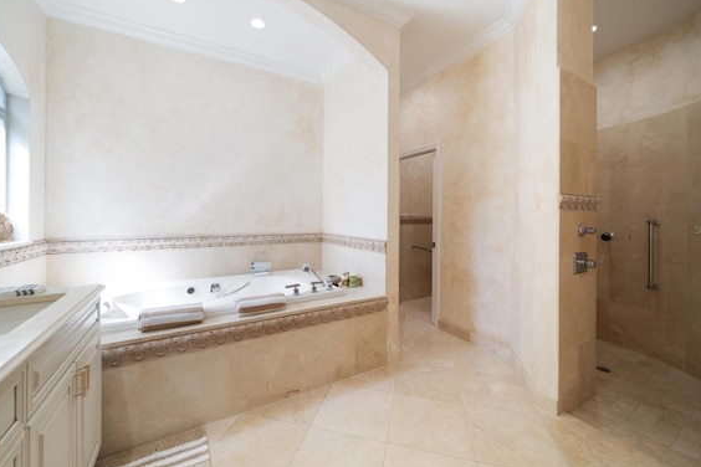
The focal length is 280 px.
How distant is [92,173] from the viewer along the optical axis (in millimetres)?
2202

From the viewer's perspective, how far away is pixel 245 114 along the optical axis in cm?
277

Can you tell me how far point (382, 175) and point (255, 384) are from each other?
1707 millimetres

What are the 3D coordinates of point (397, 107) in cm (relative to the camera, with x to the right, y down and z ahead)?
(37, -102, 225)

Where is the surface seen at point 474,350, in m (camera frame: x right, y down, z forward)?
(1.08, 1.03, 2.52)

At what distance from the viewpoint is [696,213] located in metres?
2.18

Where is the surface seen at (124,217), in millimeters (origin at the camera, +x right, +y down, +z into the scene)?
(-1913, -134, 2335)

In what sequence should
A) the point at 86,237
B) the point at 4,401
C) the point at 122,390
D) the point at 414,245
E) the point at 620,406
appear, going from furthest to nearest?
the point at 414,245, the point at 86,237, the point at 620,406, the point at 122,390, the point at 4,401

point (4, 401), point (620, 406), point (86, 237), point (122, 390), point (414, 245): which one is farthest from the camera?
point (414, 245)

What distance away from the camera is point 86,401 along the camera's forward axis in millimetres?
1127

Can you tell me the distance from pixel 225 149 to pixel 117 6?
4.00 feet

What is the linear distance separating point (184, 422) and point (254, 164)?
2.17 m

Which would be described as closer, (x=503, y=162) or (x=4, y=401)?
(x=4, y=401)

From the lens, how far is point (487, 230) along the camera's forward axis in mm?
2506

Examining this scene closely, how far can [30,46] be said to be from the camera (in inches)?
71.9

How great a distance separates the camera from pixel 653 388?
2.04 meters

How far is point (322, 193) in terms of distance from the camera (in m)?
3.22

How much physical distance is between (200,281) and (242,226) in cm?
64

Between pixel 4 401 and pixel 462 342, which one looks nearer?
pixel 4 401

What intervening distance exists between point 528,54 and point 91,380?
10.1 ft

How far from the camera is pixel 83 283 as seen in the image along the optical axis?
221 cm

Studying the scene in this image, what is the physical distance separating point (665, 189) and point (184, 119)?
4.14m
